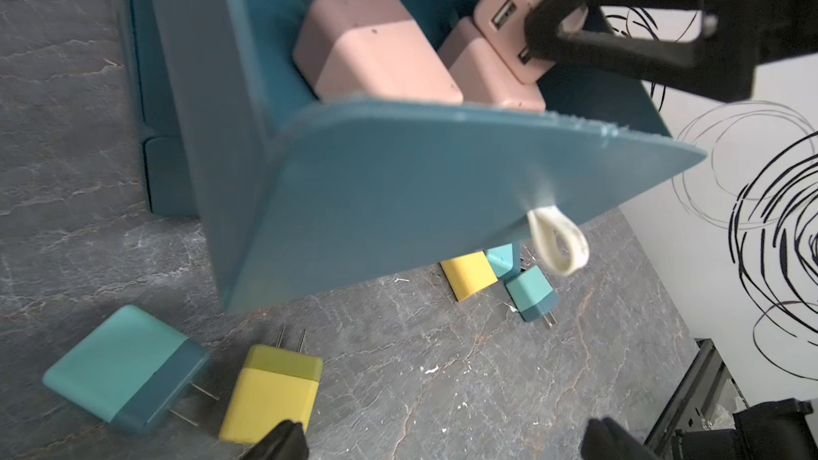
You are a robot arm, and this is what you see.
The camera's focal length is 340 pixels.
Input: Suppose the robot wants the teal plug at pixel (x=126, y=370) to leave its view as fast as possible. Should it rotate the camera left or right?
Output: Right.
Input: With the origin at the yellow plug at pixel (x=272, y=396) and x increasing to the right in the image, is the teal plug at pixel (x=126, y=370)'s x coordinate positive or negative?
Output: Negative.
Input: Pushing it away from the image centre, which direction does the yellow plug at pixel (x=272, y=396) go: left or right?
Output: Left.
